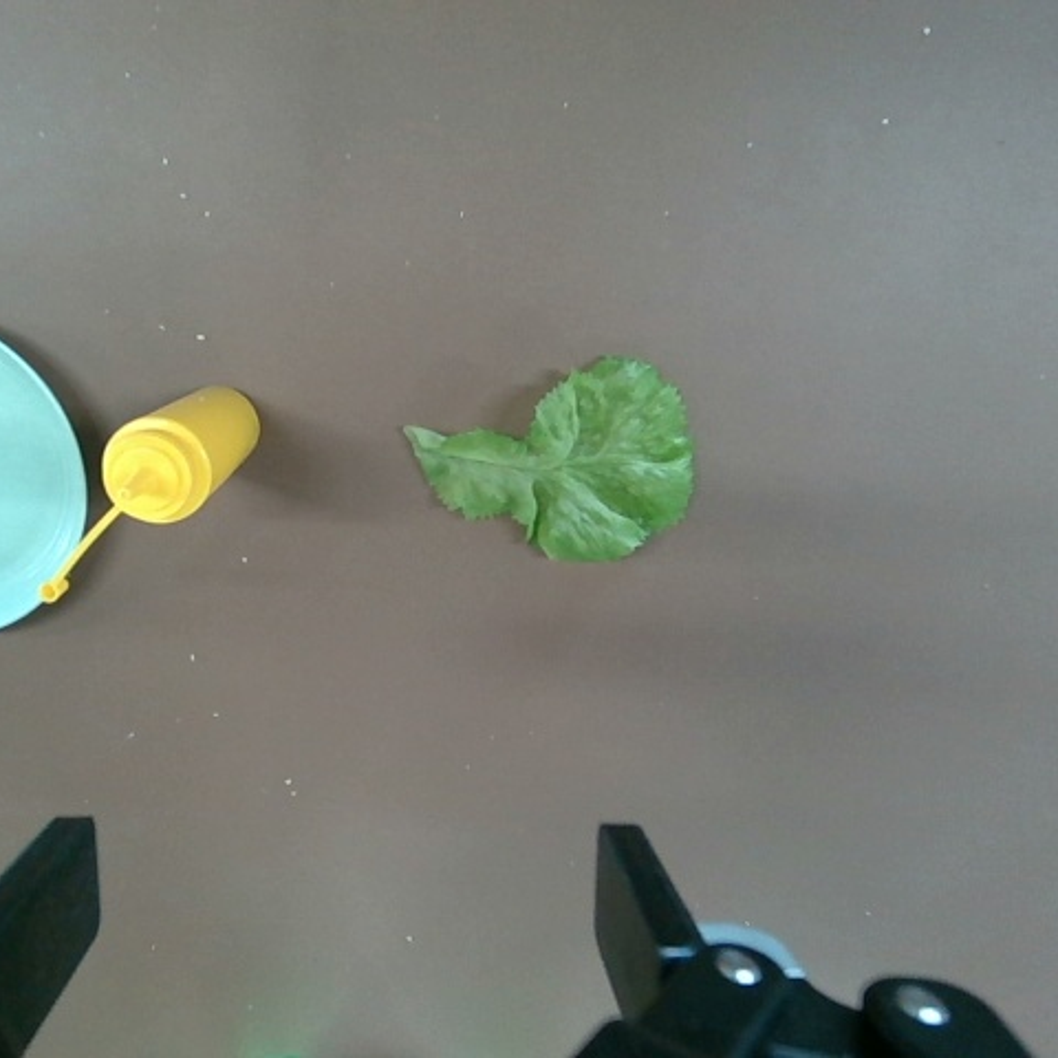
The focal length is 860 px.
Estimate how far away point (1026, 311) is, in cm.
48.0
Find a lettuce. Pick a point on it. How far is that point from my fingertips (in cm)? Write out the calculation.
Where the fingertips would meet: at (355, 843), depth ≈ 16.4 cm
Lettuce: at (576, 461), depth ≈ 50.0 cm
Ahead = object depth - fingertip depth = 50.0 - 16.4 = 33.6 cm
Right of the fingertips ≈ 10.7 cm
Down from the fingertips ≈ -10.1 cm
Total distance = sqrt(ahead^2 + right^2 + down^2) = sqrt(33.6^2 + 10.7^2 + (-10.1)^2) = 36.7 cm
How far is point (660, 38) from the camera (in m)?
0.445
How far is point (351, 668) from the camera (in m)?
0.549
